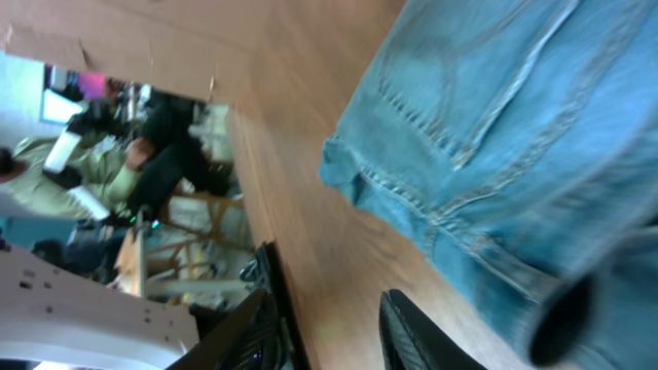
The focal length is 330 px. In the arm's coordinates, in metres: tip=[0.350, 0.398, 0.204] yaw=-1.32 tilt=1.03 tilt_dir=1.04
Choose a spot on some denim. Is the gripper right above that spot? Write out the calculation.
Denim: at (489, 148)
Spot straight below the gripper: (522, 283)
Gap right in the picture ≈ -0.012 m
Gap up in the picture ≈ 0.085 m
Picture right, in the arm's axes = (cos(yaw), sin(yaw)) = (cos(-1.32), sin(-1.32)) = (0.248, -0.969)
Picture up, in the arm's axes = (-sin(yaw), cos(yaw)) = (0.969, 0.248)
Move = gap right × picture right + gap up × picture up = -0.012 × (0.248, -0.969) + 0.085 × (0.969, 0.248) = (0.079, 0.033) m
New position = tip + move = (0.350, 0.398) + (0.079, 0.033) = (0.429, 0.431) m
Length of the move = √(0.079² + 0.033²) = 0.086 m
Lined up (within 0.02 m)? 0.086 ≥ 0.02, so no
